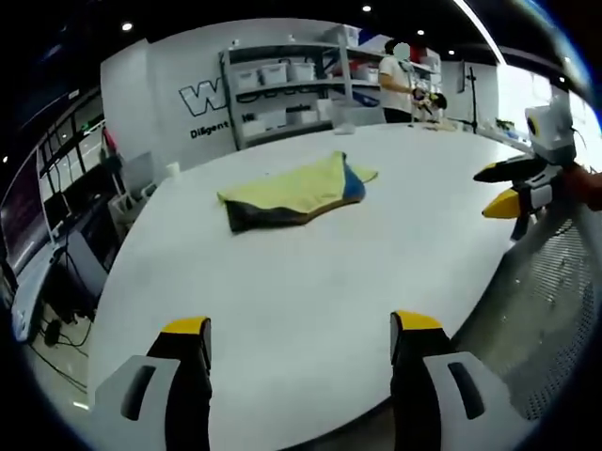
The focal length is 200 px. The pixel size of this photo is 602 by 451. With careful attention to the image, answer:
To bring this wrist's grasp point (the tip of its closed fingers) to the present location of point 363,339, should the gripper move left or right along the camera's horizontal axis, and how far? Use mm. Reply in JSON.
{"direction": "right", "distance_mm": 58}

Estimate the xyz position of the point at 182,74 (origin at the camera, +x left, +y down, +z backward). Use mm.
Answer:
(1592, -1944, -1654)

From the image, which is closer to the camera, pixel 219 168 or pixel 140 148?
pixel 219 168

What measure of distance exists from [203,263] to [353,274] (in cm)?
22.6

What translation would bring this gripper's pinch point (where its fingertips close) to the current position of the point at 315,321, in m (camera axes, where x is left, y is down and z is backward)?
(-0.013, 0.049, -0.063)

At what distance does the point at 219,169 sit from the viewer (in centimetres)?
77.3

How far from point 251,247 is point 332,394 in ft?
0.78

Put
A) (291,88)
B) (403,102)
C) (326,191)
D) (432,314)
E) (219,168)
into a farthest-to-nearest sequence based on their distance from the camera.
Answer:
1. (291,88)
2. (403,102)
3. (219,168)
4. (326,191)
5. (432,314)

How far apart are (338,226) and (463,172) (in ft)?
1.56

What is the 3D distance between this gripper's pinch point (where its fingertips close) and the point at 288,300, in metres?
0.10

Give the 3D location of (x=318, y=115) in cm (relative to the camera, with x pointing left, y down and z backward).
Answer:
(-17.4, -142.5, -231.8)

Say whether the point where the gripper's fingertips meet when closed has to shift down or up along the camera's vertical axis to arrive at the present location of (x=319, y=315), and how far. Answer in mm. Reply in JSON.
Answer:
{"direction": "down", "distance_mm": 44}

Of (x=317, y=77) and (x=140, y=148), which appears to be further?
(x=317, y=77)

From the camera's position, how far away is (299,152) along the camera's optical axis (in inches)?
30.34

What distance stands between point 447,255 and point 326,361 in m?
0.21

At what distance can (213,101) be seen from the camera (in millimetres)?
2063

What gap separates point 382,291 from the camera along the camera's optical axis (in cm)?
20.4

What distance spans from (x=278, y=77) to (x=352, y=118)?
1.15 meters

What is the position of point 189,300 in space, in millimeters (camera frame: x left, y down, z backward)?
(156, 102, -224)

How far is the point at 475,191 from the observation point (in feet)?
1.17

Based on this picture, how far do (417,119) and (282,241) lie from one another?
1960 mm

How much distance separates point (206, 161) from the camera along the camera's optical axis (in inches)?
93.31

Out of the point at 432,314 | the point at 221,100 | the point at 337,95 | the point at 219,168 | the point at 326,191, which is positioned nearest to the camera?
the point at 432,314

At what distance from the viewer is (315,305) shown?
204mm

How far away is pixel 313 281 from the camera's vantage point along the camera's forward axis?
0.766 ft

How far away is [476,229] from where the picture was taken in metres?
0.25
